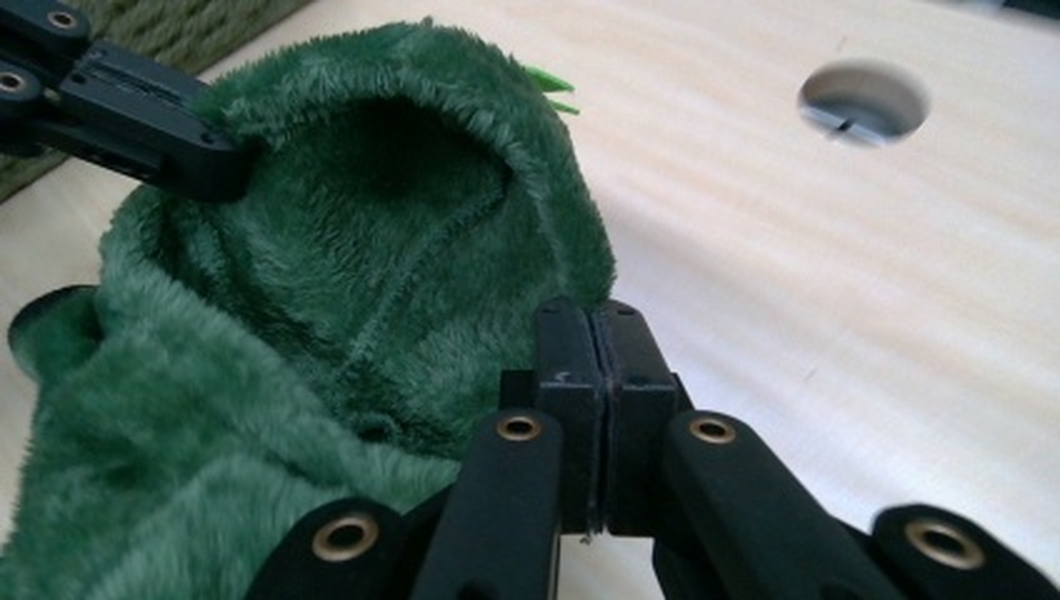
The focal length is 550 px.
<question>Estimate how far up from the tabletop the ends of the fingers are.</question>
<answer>7.3 cm</answer>
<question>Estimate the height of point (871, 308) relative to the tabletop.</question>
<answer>0.0 cm</answer>
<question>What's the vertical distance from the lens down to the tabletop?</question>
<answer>17.4 cm</answer>
